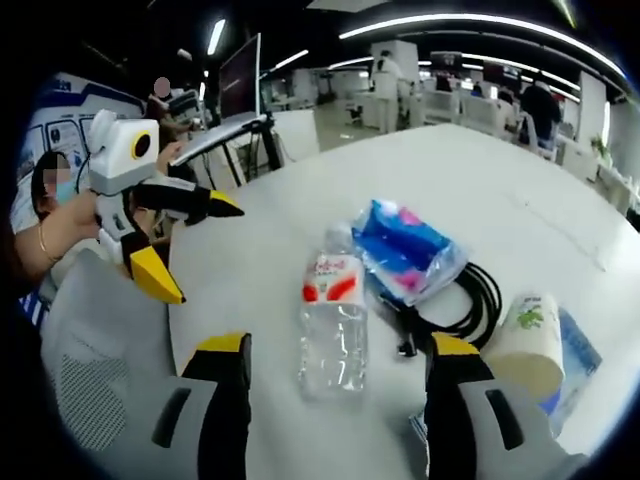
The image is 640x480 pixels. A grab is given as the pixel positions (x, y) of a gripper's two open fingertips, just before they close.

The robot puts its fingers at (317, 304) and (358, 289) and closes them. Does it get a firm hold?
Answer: No

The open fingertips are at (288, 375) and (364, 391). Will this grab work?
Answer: No

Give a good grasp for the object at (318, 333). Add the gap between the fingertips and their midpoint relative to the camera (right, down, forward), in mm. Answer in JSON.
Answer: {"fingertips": [[294, 318], [381, 324]], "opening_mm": 74, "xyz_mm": [3, 65, 166]}

